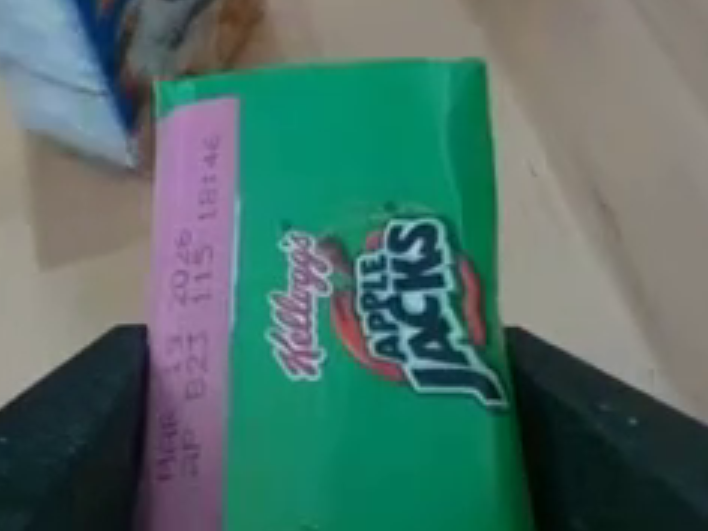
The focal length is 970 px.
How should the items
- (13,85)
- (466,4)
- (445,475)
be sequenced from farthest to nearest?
(466,4)
(13,85)
(445,475)

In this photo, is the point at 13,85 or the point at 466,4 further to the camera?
the point at 466,4

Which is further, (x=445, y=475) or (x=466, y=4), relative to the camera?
(x=466, y=4)

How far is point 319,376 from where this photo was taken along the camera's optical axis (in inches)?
3.59

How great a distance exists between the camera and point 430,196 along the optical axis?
10.3 cm

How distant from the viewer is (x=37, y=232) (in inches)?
9.94

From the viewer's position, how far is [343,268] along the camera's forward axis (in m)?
0.10

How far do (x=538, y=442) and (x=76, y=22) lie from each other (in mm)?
153

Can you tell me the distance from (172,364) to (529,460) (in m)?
0.04

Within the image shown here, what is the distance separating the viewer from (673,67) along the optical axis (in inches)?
10.65

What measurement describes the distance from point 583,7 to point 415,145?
196mm

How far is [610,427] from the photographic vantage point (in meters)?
0.08

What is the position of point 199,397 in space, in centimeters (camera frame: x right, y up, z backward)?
(-1.5, -1.2, -9.1)

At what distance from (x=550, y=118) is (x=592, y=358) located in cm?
6.9

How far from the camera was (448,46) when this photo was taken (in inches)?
10.95

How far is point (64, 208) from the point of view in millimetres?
256

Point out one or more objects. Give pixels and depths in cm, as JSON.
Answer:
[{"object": "top panel", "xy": [331, 340], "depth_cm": 9.3}]

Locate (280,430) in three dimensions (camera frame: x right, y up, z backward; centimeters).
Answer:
(-0.7, -1.5, -8.9)
